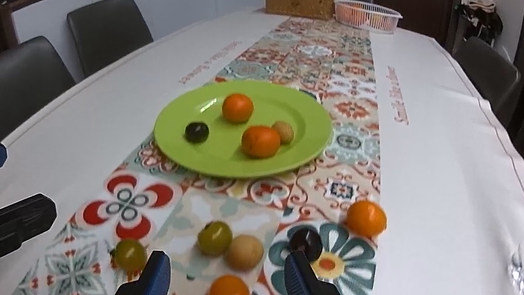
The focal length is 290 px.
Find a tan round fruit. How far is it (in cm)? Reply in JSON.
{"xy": [245, 253], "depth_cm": 20.7}
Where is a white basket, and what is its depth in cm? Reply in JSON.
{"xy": [361, 15], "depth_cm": 80.2}
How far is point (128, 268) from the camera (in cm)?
21.1
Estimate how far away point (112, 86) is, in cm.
51.7
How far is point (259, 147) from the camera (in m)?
0.290
